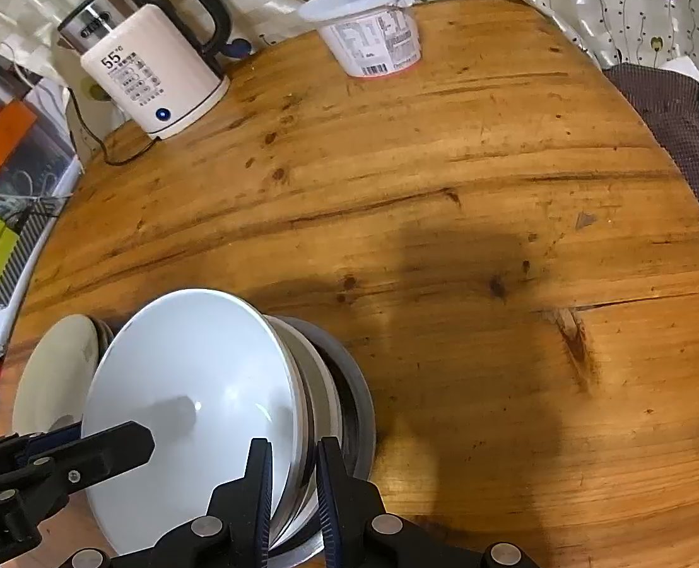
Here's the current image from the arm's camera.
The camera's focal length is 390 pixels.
Looking at this photo, what's the depth of the surface at 221,71 in millimeters? Tell me briefly. Answer: The range from the camera to the surface at 221,71 is 479 millimetres.
How far into the scene is the surface at 146,203, counting from the camera in millimeters? Tell me briefly. Answer: The surface at 146,203 is at a depth of 396 millimetres.
Give the depth of the surface at 19,533 relative to the camera. Answer in millimeters. Tell me briefly. Answer: Along the camera's viewing axis, the surface at 19,533 is 62 millimetres out.
